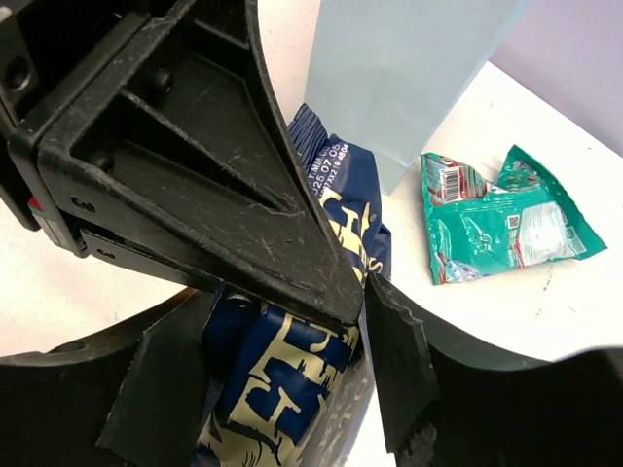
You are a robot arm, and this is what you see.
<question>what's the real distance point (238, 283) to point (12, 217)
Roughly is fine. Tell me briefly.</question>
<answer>Around 0.35 metres, point to point.</answer>
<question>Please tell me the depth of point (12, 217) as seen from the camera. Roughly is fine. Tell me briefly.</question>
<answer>0.34 metres from the camera.</answer>
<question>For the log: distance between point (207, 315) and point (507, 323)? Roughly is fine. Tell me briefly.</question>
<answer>Straight line: 0.33 metres.</answer>
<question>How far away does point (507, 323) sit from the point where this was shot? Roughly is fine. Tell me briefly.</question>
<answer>About 0.36 metres from the camera.</answer>
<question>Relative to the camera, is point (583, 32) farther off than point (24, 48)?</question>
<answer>yes</answer>
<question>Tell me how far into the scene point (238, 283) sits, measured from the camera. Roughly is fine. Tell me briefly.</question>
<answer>Around 0.10 metres.</answer>
